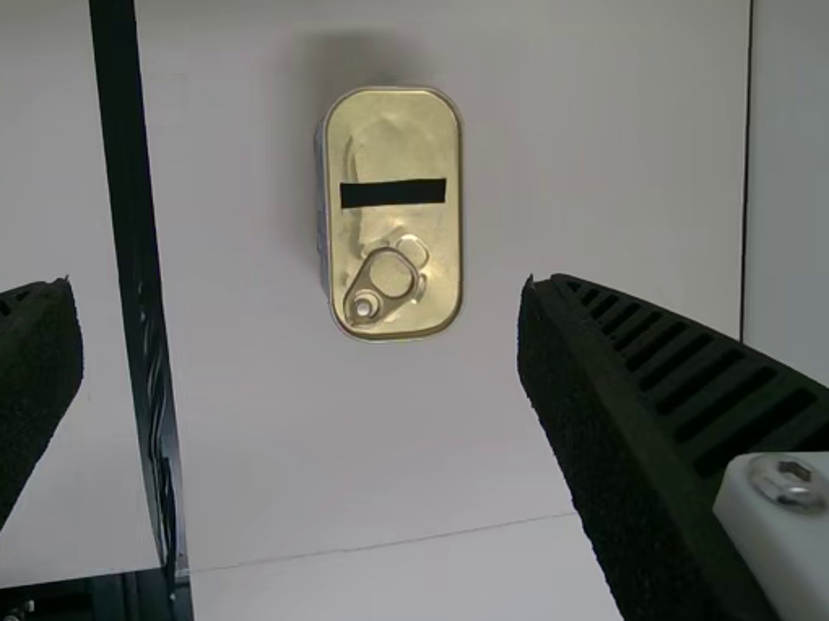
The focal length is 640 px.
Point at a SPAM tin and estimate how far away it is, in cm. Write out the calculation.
Pixel: (392, 151)
Opposite edges: (389, 88), (392, 338)
Span in the image = √((392 − 389)² + (338 − 88)²) = 250 px
Real span ≈ 10.0 cm
Depth = focal length × real span ÷ span in the image = 640 × 10.0 ÷ 250 = 25.6 cm
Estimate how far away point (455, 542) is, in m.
0.330
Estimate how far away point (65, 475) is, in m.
0.290
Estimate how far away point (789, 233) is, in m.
0.314
